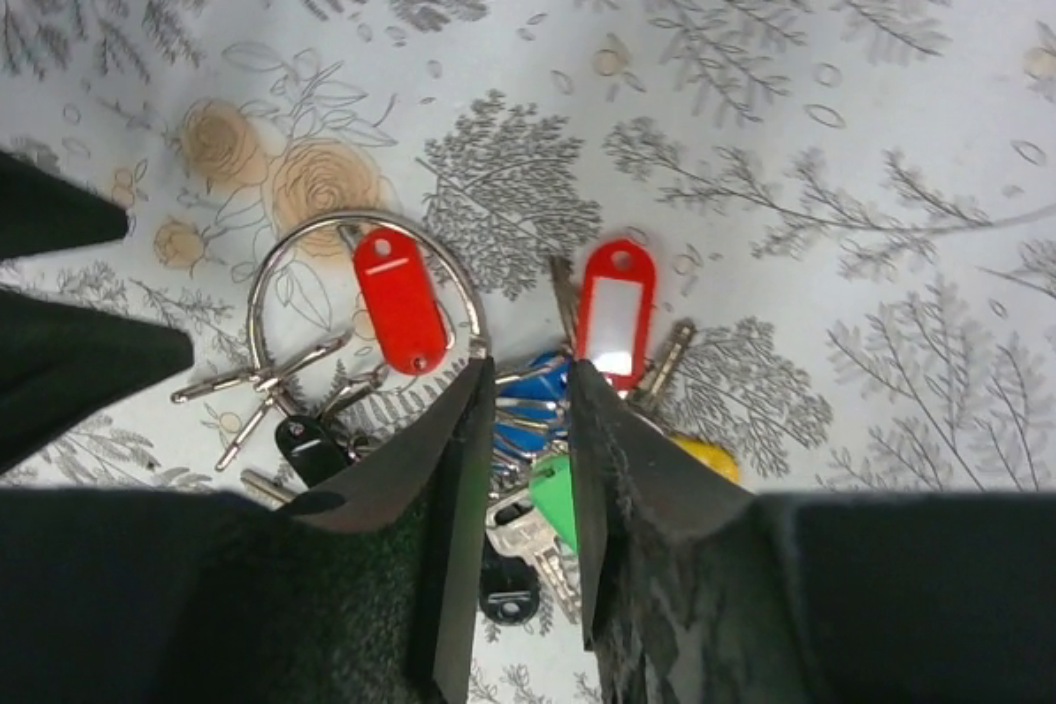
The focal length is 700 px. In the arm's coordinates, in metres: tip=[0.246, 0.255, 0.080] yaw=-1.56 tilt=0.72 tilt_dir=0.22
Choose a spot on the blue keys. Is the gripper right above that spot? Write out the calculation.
Blue keys: pixel (531, 386)
Spot straight below the gripper: (574, 309)
Error right in the picture ≈ -0.013 m
Error up in the picture ≈ -0.025 m
Picture right, in the arm's axes = (cos(yaw), sin(yaw)) = (cos(-1.56), sin(-1.56)) = (0.011, -1.000)
Picture up, in the arm's axes = (-sin(yaw), cos(yaw)) = (1.000, 0.011)
Move = error right × picture right + error up × picture up = -0.013 × (0.011, -1.000) + (-0.025) × (1.000, 0.011) = (-0.025, 0.013) m
Goal = tip + move = (0.246, 0.255) + (-0.025, 0.013) = (0.221, 0.268) m
Distance to move = √((-0.025)² + 0.013²) = 0.028 m
Lined up (within 0.02 m)? 0.028 ≥ 0.02, so no
